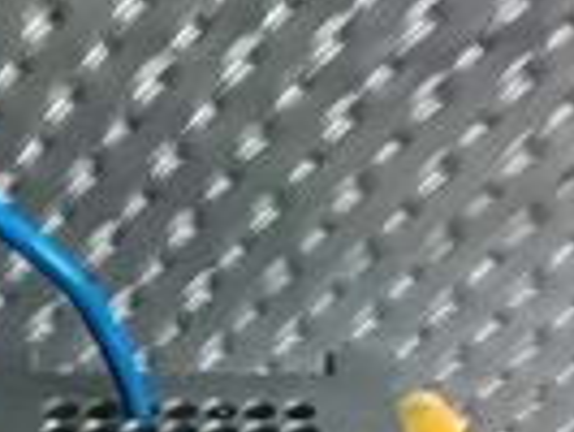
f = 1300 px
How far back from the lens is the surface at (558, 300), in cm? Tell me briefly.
It's 33.9 cm away.
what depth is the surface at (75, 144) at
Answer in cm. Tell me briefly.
29.3 cm or so.
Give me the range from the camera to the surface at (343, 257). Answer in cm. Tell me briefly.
It's roughly 32.2 cm from the lens.
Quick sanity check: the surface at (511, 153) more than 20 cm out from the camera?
yes
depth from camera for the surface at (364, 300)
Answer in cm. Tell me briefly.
It's roughly 33.0 cm from the lens.
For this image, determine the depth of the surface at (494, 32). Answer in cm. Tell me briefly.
29.2 cm, roughly.
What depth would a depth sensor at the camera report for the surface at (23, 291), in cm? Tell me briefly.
That's 31.4 cm.
